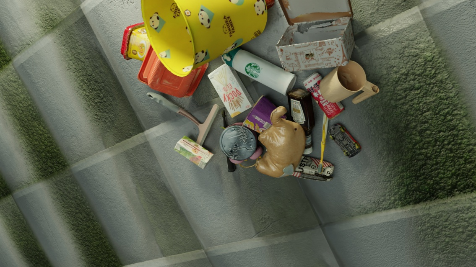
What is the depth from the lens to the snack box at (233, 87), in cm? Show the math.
Edge pixels: (218, 67), (243, 111)
True size parallel to the image plane ≈ 16.0 cm
Size in the image = √((243 - 218)² + (111 - 67)²) = 51 px
Focal length ≈ 380 px
Depth = focal length · true size / size in the image = 380 · 16.0 / 51 = 119.2 cm
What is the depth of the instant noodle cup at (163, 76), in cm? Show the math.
Edge pixels: (141, 64), (200, 81)
True size parallel to the image plane ≈ 19.0 cm
Size in the image = √((200 - 141)² + (81 - 64)²) = 61 px
Depth = focal length · true size / size in the image = 380 · 19.0 / 61 = 118.4 cm
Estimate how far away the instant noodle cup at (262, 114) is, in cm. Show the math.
Edge pixels: (270, 100), (251, 129)
True size parallel to the image plane ≈ 10.1 cm
Size in the image = √((270 - 251)² + (129 - 100)²) = 35 px
Depth = focal length · true size / size in the image = 380 · 10.1 / 35 = 109.7 cm
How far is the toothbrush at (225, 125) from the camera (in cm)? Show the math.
Edge pixels: (225, 109), (232, 172)
True size parallel to the image plane ≈ 20.7 cm
Size in the image = √((232 - 225)² + (172 - 109)²) = 63 px
Depth = focal length · true size / size in the image = 380 · 20.7 / 63 = 124.9 cm
